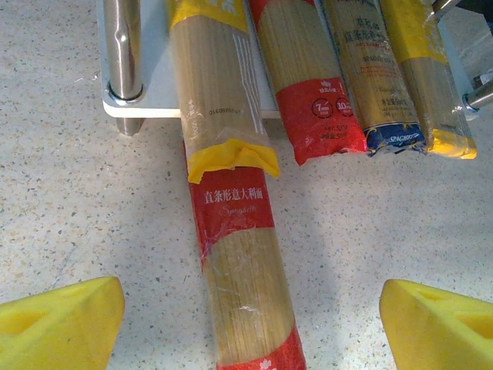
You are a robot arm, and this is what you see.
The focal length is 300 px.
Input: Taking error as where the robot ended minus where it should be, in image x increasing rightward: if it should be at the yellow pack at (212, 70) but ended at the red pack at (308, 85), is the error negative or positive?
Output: positive
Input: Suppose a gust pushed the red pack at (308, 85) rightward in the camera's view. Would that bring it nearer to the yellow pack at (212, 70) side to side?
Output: no
